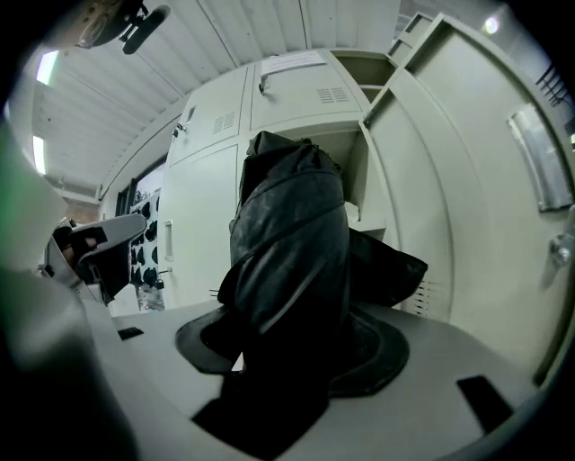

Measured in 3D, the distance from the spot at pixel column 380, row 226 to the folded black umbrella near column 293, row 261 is 9.7 inches.
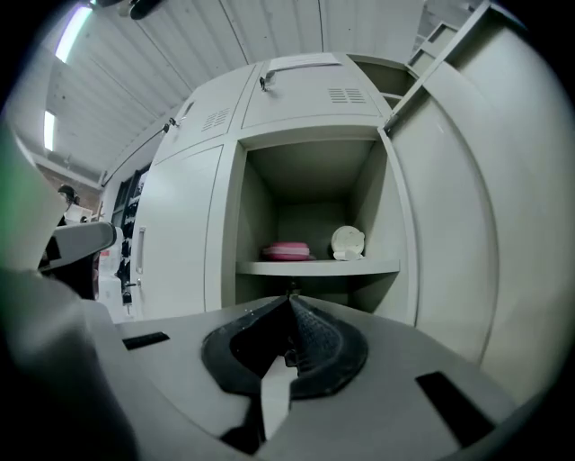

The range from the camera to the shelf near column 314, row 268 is 7.6 inches.
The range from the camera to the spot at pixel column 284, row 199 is 20.8 inches.
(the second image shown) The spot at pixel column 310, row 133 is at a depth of 7.8 inches.
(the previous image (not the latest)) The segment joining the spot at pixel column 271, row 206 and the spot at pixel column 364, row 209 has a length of 14.0 inches.
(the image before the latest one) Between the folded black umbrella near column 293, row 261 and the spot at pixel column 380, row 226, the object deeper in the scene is the spot at pixel column 380, row 226.
